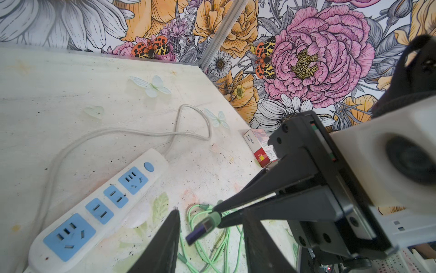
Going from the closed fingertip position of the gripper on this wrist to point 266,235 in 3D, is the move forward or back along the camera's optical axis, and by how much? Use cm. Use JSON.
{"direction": "back", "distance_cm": 2.4}

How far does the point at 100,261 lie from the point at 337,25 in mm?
824

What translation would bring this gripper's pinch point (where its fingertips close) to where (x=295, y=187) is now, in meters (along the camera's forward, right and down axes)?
(0.028, 0.066, -0.009)

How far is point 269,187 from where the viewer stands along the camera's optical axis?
11.6 centimetres

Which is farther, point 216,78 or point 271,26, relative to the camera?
point 216,78

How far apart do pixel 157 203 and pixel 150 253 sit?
237mm

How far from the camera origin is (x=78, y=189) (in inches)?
8.80

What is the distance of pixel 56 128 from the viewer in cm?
25.2

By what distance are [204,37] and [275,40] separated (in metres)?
0.31

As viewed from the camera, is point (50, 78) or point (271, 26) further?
point (271, 26)

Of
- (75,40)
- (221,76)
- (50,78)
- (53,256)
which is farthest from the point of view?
(221,76)

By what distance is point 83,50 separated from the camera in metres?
0.42

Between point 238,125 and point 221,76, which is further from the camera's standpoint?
point 221,76

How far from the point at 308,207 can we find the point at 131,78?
1.557 feet

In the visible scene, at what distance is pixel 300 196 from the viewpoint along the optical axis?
10.8cm

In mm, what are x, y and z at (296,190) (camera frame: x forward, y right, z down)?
(120, 65, 43)

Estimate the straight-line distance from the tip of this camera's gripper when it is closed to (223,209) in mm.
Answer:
24

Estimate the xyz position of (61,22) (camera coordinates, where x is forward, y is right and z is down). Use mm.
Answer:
(347, -347, -234)

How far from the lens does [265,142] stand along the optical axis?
1.981 ft

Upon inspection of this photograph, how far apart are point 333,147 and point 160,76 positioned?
509mm

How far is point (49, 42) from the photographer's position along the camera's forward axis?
1.174 feet

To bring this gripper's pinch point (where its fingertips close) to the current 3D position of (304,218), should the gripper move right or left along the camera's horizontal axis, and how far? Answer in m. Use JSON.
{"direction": "right", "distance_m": 0.062}

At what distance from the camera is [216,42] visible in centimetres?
76.5

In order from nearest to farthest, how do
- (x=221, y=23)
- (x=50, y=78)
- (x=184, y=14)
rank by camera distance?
(x=50, y=78), (x=184, y=14), (x=221, y=23)

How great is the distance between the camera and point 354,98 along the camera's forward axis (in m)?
0.54

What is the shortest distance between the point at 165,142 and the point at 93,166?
0.15 m

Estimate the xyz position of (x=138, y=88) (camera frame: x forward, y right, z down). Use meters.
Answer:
(0.421, -0.205, -0.112)
